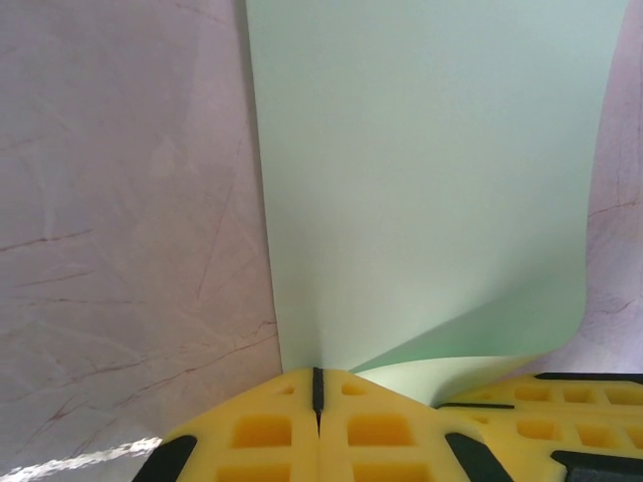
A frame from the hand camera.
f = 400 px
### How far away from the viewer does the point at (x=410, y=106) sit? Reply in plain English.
From the lens, the point at (x=410, y=106) is about 7.8 cm away.

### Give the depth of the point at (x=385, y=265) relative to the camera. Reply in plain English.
The camera is separated from the point at (x=385, y=265) by 9.1 cm.

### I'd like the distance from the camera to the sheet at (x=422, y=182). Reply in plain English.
The depth of the sheet at (x=422, y=182) is 8.7 cm.

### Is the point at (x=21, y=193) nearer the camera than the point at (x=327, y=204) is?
yep

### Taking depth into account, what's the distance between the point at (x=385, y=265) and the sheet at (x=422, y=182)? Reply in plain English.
Measured in 3D, the distance from the point at (x=385, y=265) to the sheet at (x=422, y=182) is 2.0 cm.

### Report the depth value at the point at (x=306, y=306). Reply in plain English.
The scene depth at the point at (x=306, y=306) is 8.5 cm.

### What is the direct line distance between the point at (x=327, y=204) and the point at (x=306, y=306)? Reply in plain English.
The distance from the point at (x=327, y=204) to the point at (x=306, y=306) is 2.3 cm.

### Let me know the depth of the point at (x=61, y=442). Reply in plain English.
In camera coordinates, the point at (x=61, y=442) has a depth of 7.0 cm.

